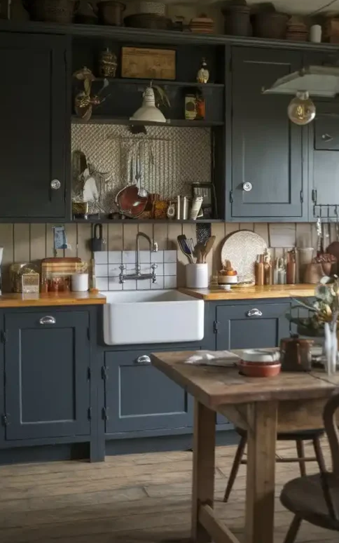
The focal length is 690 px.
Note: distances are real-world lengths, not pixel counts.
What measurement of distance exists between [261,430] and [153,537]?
3.45ft

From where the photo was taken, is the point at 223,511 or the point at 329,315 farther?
the point at 223,511

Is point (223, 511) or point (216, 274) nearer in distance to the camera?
point (223, 511)

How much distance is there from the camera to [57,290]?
4.35 metres

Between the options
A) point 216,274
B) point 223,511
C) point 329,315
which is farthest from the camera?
point 216,274

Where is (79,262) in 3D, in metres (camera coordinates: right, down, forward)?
(-0.58, -0.06, 4.43)

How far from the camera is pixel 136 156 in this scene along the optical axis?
4.62 metres

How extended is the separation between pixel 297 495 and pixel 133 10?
10.9 feet

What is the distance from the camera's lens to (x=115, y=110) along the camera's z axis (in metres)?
4.40

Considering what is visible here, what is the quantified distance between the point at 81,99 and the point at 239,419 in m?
2.53

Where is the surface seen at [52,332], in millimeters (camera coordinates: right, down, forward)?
(-674, 352, 3946)

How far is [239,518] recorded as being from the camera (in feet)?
10.6

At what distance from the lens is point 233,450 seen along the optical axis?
167 inches

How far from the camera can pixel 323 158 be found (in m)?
4.64

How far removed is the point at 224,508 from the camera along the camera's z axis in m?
3.34

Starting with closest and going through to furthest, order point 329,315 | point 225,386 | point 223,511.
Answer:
point 225,386 → point 329,315 → point 223,511

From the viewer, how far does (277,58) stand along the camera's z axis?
4.50 m

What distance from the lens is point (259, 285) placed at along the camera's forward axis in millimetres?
4737

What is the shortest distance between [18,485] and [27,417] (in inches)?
16.2

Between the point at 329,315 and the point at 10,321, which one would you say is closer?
the point at 329,315

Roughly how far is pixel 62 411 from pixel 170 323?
31.7 inches

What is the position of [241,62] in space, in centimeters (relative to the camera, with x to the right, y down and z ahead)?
(47, -135, 444)

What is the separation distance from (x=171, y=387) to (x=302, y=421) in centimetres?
179
